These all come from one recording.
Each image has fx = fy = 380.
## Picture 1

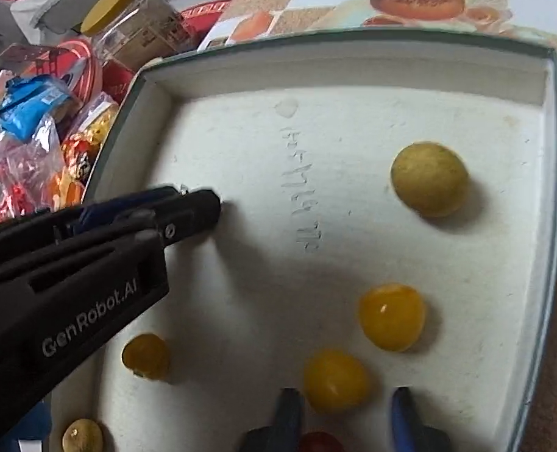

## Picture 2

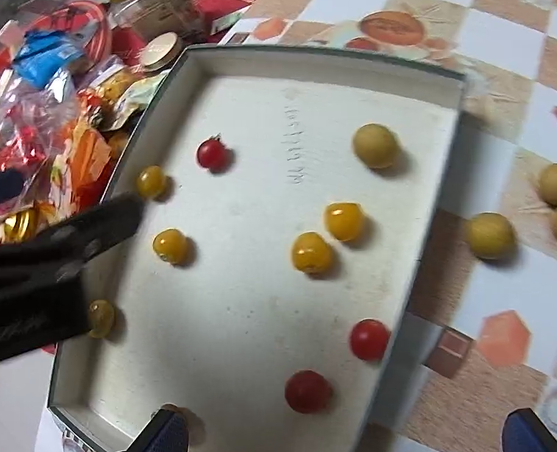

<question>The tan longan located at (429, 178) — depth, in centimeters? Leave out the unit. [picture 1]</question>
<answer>11</answer>
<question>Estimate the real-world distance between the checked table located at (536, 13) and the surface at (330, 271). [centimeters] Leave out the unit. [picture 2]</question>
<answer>29</answer>
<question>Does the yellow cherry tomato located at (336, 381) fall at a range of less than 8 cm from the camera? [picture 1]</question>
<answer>no</answer>
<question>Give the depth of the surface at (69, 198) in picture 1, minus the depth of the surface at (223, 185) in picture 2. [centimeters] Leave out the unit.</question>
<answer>14</answer>
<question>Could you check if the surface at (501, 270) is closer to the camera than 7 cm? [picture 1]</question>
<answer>no</answer>
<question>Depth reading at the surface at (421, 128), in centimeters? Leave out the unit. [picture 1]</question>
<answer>14</answer>
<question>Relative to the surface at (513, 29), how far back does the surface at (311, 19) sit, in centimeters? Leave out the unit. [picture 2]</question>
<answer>6</answer>
